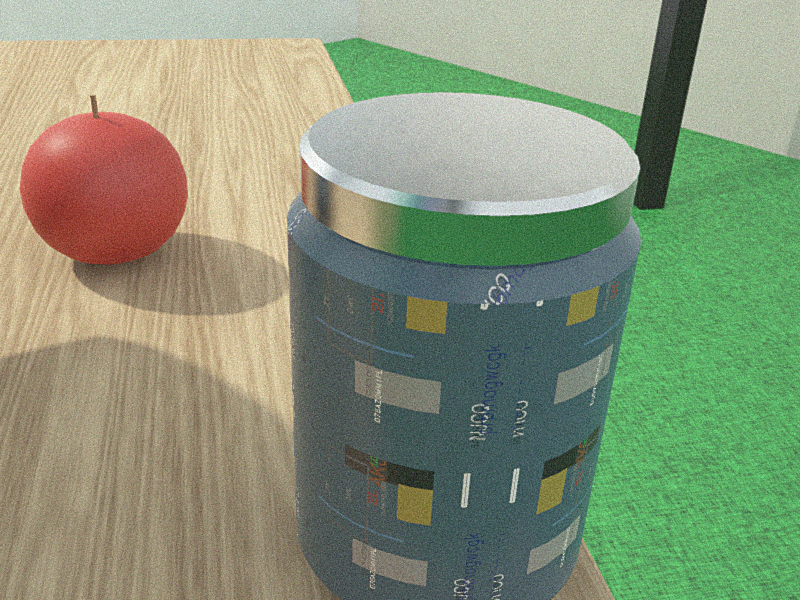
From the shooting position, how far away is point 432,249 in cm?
16.9

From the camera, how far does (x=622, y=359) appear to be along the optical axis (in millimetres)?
1821

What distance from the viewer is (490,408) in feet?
0.602

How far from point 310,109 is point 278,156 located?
0.330 feet

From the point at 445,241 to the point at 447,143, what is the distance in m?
0.035

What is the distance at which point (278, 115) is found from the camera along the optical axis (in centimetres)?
60.6

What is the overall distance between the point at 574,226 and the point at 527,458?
0.185 feet

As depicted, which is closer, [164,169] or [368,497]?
[368,497]

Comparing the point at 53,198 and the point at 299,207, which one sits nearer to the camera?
the point at 299,207

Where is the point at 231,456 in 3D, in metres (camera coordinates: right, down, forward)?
(-0.057, 0.053, 0.285)

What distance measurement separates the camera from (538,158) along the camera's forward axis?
18.7cm

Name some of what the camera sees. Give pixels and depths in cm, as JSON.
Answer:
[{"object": "jar", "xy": [454, 341], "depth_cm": 17.4}]

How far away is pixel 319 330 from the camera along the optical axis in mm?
192

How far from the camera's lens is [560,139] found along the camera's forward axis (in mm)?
199

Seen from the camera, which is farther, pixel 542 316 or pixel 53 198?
pixel 53 198

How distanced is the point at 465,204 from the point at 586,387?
0.057 metres

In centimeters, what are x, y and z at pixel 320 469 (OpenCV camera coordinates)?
(-2.0, 4.3, 21.2)

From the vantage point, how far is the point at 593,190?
17.2cm
